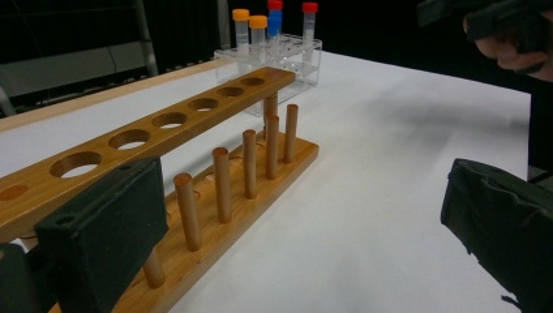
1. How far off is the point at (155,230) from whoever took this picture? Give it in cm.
8.1 cm
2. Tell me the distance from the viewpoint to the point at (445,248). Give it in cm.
20.7 cm
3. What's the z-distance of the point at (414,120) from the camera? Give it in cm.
38.3 cm
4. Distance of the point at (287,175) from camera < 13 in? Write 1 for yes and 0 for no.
1
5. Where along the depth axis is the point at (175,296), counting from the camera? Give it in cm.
16.7 cm
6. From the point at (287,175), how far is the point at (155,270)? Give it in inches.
5.3 in
